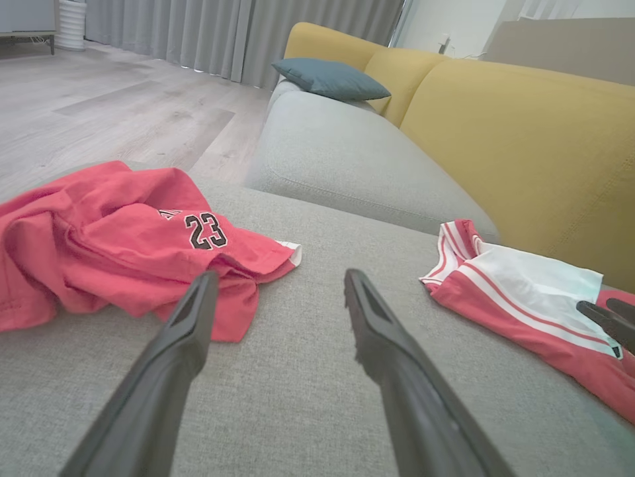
**Question:** Please report the distance between the lens and the garment at (73, 265). Use millimeters.
**Answer:** The garment at (73, 265) is at a depth of 174 mm.

**Question:** Need depth of the blue cushion at (328, 79) from the camera. Use millimeters.
**Answer:** The camera is separated from the blue cushion at (328, 79) by 1601 mm.

**Question:** What's the distance to the yellow backrest at (550, 133) from the camera position (millimeters)?
**Answer:** Seen from the camera, the yellow backrest at (550, 133) lies at a depth of 761 mm.

**Question:** Which of the spot at (547, 248) and the spot at (628, 362) is the camera farther from?
**Answer:** Of the spot at (547, 248) and the spot at (628, 362), the one farther from the camera is the spot at (547, 248).

**Question:** Given the spot at (228, 348) and the spot at (360, 255), return the one closer to the camera.
**Answer:** The nearer to the camera, of the spot at (228, 348) and the spot at (360, 255), is the spot at (228, 348).

**Question:** The spot at (490, 395) — depth (millimeters)?
**Answer:** The depth at the spot at (490, 395) is 252 mm.

**Question:** Camera-to-spot at (133, 57) range (millimeters)?
**Answer:** The spot at (133, 57) sits 2998 mm from the camera.

**Question:** Determine the distance from the yellow backrest at (550, 133) to the spot at (360, 255). Use millimeters.
**Answer:** The yellow backrest at (550, 133) and the spot at (360, 255) are 656 mm apart.

